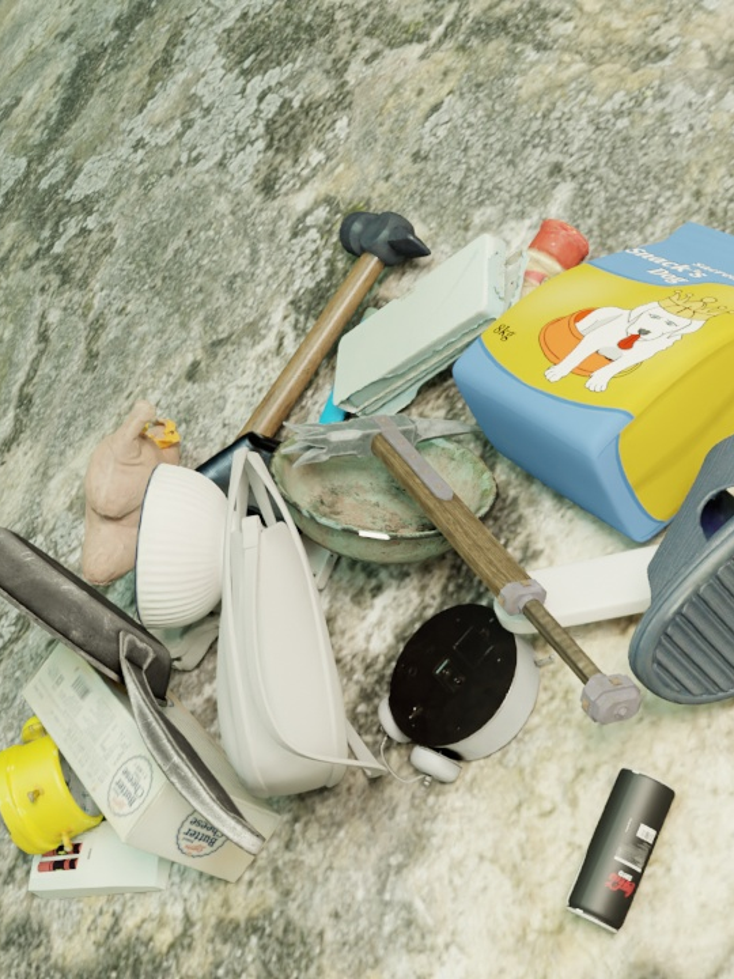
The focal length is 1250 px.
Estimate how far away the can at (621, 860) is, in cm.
65.6
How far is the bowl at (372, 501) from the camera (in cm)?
86.0
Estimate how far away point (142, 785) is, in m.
0.86
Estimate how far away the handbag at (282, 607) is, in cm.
77.9
